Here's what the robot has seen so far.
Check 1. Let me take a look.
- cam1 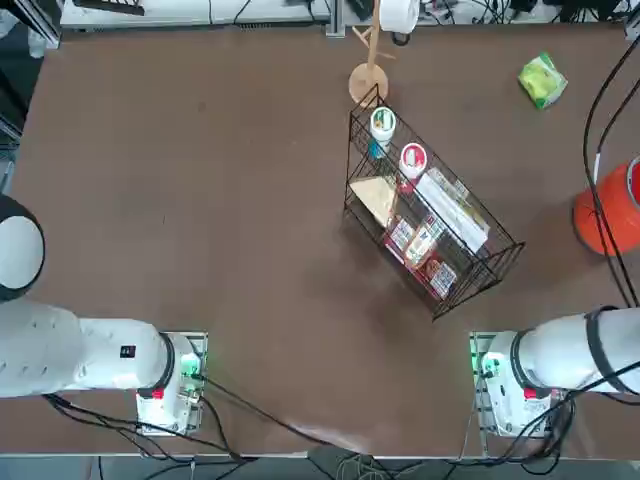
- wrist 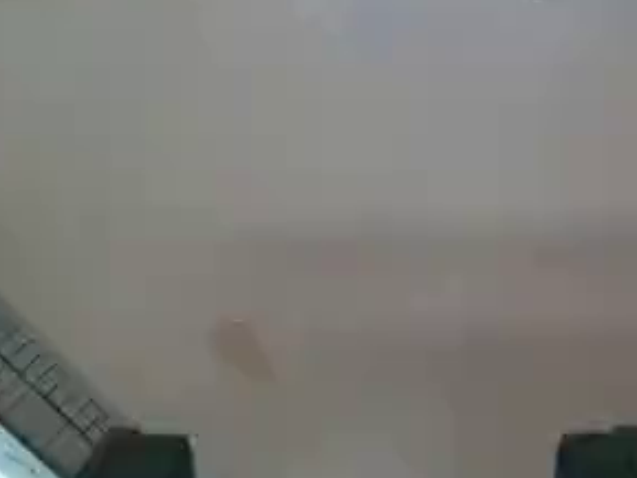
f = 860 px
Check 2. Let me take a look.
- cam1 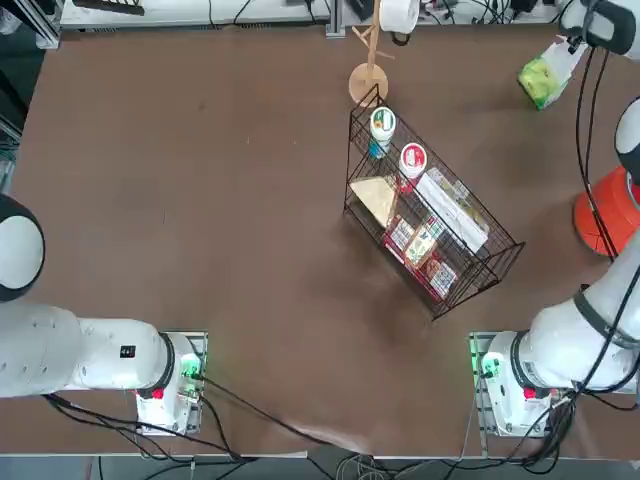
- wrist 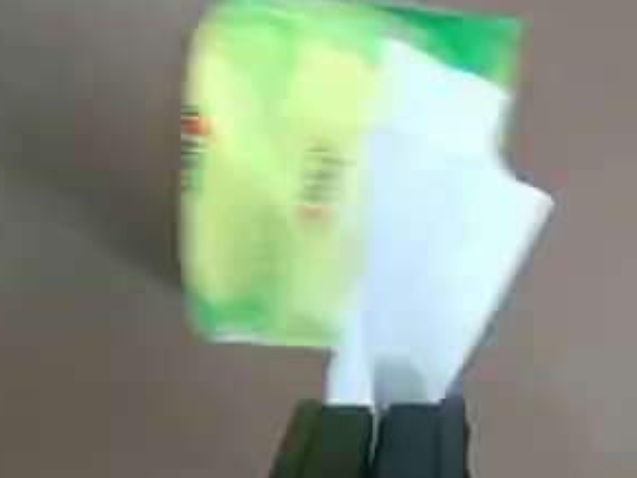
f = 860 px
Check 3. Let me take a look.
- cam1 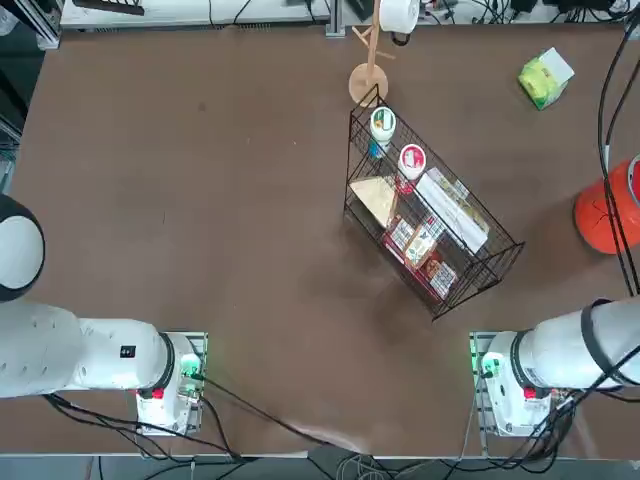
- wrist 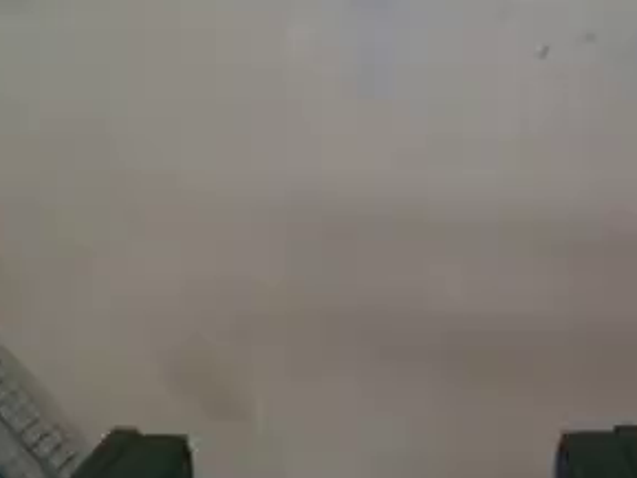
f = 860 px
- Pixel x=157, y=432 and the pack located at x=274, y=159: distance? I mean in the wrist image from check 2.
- About 14.1 centimeters.
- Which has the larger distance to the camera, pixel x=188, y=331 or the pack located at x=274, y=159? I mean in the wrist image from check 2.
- Pixel x=188, y=331.
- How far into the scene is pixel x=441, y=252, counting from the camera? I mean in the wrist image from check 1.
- About 62.5 centimeters.
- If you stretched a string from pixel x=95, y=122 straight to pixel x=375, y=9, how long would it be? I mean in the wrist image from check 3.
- About 21.8 centimeters.
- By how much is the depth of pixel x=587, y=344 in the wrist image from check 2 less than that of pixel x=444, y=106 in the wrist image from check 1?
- 20.3 centimeters.
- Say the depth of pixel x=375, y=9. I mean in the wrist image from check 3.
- About 58.2 centimeters.
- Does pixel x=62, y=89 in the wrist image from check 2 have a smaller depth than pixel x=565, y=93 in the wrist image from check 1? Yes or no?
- Yes.
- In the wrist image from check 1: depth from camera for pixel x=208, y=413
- About 67.9 centimeters.
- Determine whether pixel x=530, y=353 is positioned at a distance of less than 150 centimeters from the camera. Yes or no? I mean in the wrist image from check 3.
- Yes.
